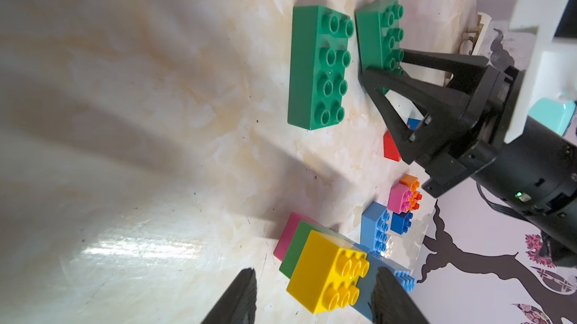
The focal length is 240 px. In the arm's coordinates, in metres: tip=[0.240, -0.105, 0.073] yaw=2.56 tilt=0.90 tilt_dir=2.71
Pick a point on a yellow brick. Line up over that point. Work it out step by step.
Yellow brick: pixel (329, 272)
Spot straight below the gripper: (223, 220)
Error right in the image ≈ 0.021 m
Error up in the image ≈ -0.015 m
Image right, in the arm's axes = (cos(yaw), sin(yaw)) = (cos(2.56), sin(2.56)) = (-0.836, 0.549)
Image up, in the arm's axes = (-sin(yaw), cos(yaw)) = (-0.549, -0.836)
Move = error right × image right + error up × image up = 0.021 × (-0.836, 0.549) + (-0.015) × (-0.549, -0.836) = (-0.009, 0.024) m
Goal = tip + move = (0.240, -0.105) + (-0.009, 0.024) = (0.231, -0.081) m
Distance to move = √((-0.009)² + 0.024²) = 0.026 m
Lined up already (within 0.02 m)? 0.026 ≥ 0.02, so no
